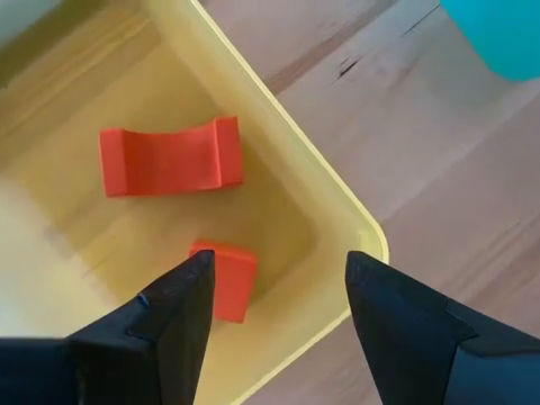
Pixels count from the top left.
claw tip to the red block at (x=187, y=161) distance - 3.1 inches
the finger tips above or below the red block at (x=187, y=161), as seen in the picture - Below
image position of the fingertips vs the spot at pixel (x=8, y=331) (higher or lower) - Higher
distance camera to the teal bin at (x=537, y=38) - 6.3 inches
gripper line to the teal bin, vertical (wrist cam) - Up: 2.8 inches
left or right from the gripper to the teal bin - Right
